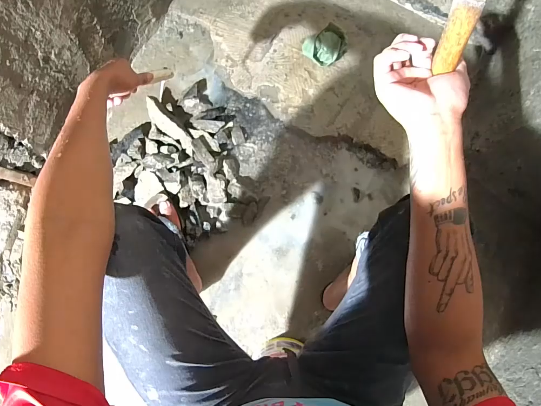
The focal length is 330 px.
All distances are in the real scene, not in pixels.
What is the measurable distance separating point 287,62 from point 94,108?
599mm

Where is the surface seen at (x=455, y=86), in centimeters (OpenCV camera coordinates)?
(18.2, -11.5, 27.6)

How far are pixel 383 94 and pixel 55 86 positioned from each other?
0.702 meters

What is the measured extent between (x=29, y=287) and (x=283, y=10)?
91.7 centimetres

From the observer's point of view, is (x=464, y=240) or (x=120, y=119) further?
(x=120, y=119)

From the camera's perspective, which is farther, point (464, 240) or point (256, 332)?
point (256, 332)

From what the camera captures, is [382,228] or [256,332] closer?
[382,228]

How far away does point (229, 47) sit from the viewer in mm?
828

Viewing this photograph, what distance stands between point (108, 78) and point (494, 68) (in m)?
0.931

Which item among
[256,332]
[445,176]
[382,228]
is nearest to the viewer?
[445,176]

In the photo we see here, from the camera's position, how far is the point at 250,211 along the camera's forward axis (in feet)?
2.603

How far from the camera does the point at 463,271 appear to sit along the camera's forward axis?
0.926ft

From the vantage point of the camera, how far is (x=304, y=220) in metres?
0.811

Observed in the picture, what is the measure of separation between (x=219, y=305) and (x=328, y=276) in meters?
0.271

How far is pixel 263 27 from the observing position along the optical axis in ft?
2.739

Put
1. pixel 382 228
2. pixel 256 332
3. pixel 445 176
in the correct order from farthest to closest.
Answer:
1. pixel 256 332
2. pixel 382 228
3. pixel 445 176

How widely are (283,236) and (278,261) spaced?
6.1cm

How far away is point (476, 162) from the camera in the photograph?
746 mm

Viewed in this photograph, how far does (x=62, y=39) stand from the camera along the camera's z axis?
562 millimetres

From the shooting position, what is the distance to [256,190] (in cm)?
81.3

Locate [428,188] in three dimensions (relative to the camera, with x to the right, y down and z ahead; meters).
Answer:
(0.149, -0.015, 0.288)

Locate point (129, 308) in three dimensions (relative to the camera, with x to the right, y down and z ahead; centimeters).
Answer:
(-14.2, 10.6, 30.2)

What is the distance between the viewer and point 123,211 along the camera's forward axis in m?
0.323
